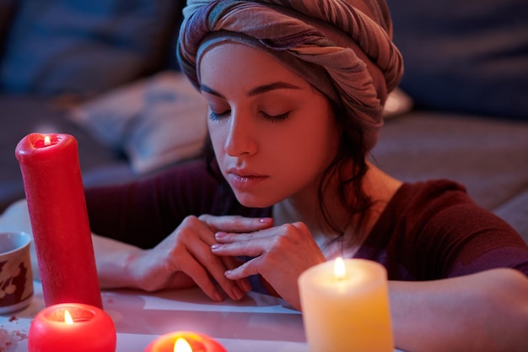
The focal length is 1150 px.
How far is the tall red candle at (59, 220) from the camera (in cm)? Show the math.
Opposite edges: (43, 134), (70, 302)
Real size ≈ 15.6 cm
Size in the image = √((70 − 43)² + (302 − 134)²) = 170 px
Depth = focal length × real size ÷ size in the image = 1150 × 15.6 ÷ 170 = 105.5 cm
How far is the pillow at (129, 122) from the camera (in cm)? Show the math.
Opposite edges: (95, 137), (204, 99)
Real size ≈ 21.7 cm
Size in the image = √((204 − 95)² + (137 − 99)²) = 115 px
Depth = focal length × real size ÷ size in the image = 1150 × 21.7 ÷ 115 = 217.0 cm
